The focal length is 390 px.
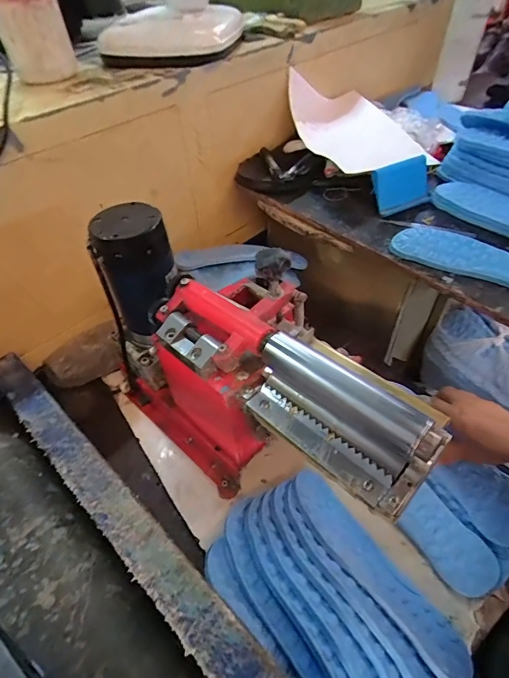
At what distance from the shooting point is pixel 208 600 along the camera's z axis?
14.00 inches

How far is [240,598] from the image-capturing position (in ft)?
1.38

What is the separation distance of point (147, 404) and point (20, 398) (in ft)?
0.57

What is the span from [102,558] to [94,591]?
1.33 inches

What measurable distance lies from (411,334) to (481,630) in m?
0.68

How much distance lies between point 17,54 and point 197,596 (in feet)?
2.34

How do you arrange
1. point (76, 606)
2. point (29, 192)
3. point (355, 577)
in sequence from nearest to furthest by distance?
point (76, 606)
point (355, 577)
point (29, 192)

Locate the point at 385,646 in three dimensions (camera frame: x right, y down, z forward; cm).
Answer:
(12.8, 29.9, 38.0)

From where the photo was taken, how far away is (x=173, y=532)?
21.72 inches

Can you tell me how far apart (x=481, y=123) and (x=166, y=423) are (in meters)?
0.72

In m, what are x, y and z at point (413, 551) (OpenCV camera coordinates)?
(0.194, 0.259, 0.476)

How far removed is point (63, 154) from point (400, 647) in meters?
0.69

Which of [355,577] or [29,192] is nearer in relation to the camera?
[355,577]

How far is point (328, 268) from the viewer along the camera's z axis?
808mm

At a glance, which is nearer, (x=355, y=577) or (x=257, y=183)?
(x=355, y=577)

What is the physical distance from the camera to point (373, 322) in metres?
0.82

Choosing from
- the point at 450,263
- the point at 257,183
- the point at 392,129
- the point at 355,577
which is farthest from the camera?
the point at 392,129

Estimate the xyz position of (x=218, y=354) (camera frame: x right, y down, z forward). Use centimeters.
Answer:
(-3.6, 1.6, 38.9)

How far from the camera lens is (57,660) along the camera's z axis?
33.5 cm

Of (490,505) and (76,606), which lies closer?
(76,606)

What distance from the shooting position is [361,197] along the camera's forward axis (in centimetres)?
65.9

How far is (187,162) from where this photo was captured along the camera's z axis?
0.66 m

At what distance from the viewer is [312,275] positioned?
0.84m
